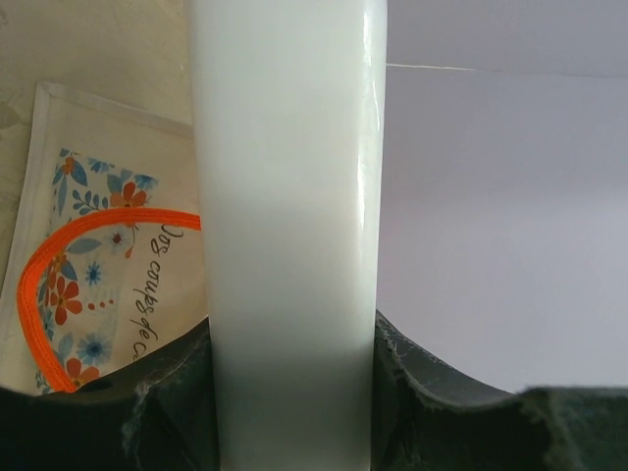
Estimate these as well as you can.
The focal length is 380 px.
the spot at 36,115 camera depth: 37 centimeters
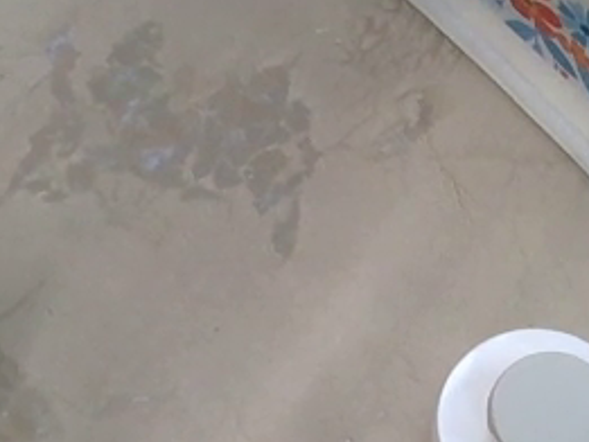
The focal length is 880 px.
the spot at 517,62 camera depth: 50 centimeters
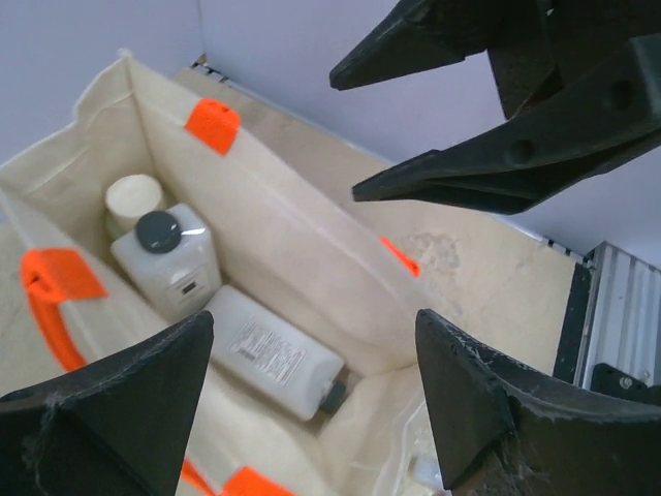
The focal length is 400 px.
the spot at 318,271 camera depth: 34 centimeters
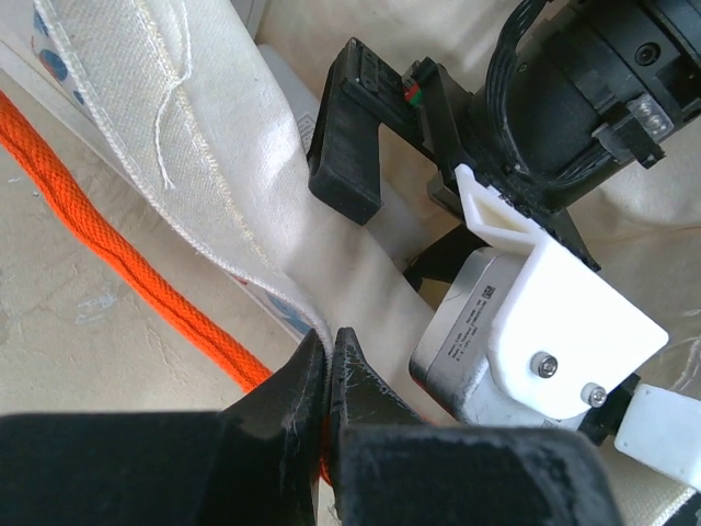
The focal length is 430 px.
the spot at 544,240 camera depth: 10 centimeters
